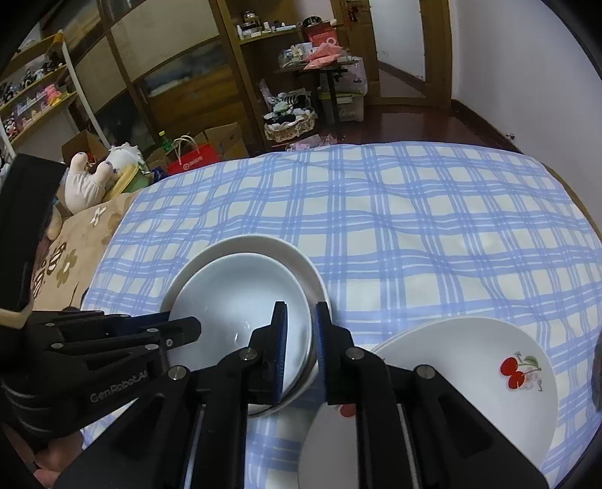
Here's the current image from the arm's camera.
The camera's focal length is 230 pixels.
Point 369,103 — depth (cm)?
152.8 centimetres
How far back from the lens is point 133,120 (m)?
1.149 metres
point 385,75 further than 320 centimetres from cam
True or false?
False
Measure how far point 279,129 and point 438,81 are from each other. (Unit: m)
1.448 metres
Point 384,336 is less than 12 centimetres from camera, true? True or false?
False
